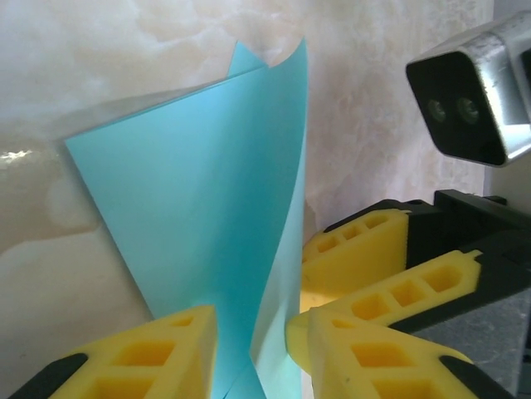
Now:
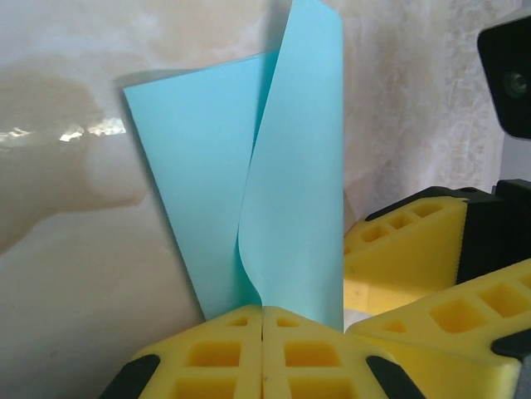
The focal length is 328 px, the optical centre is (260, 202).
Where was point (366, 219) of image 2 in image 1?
[324, 231]
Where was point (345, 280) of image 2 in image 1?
[302, 287]
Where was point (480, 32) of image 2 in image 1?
[407, 65]
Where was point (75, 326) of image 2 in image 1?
[41, 333]
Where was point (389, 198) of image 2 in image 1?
[351, 209]
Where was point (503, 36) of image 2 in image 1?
[422, 70]
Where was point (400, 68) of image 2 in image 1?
[355, 91]
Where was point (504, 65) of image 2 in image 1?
[427, 93]
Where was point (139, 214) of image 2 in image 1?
[95, 239]
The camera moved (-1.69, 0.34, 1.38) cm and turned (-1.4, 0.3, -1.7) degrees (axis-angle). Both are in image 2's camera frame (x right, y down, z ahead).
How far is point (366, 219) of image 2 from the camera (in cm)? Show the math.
In image 1: (324, 231)
Lens distortion: small
With the camera's turn undone = (324, 231) rotated by (1.4, -0.3, 1.7) degrees = (321, 225)
Disparity in x = 321 - 366 = -45 px
Pixels from centre = 321 - 260 = 61 px
Depth = (focal length * move right - pixels from centre * move ahead) / disparity = (328 * (-1.69) - 61 * 1.38) / (-45) = (-554.32 - 84.18) / (-45) = -638.5 / (-45) = 14.2 cm
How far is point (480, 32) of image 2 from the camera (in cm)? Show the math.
In image 1: (407, 65)
Lens distortion: small
With the camera's turn undone = (407, 65) rotated by (1.4, -0.3, 1.7) degrees = (411, 60)
Disparity in x = 411 - 480 = -69 px
Pixels from centre = 411 - 260 = 151 px
Depth = (focal length * move right - pixels from centre * move ahead) / disparity = (328 * (-1.69) - 151 * 1.38) / (-69) = (-554.32 - 208.38) / (-69) = -762.7 / (-69) = 11.1 cm
